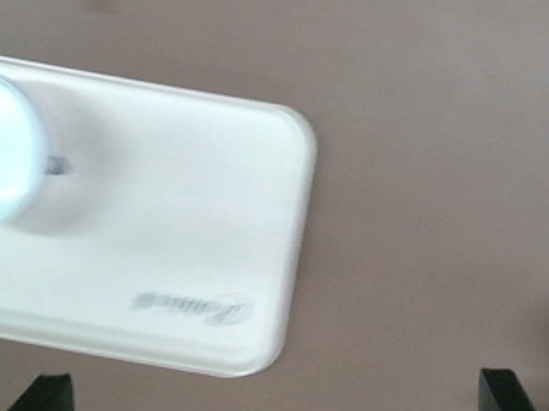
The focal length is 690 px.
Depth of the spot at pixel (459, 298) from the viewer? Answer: 55.6cm
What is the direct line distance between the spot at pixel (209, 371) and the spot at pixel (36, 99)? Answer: 25.7cm
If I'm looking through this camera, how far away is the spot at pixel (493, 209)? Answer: 54.0cm
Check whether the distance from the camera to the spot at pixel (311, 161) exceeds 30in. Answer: no
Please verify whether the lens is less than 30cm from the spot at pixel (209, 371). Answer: no
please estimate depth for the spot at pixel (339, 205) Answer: 54.7cm
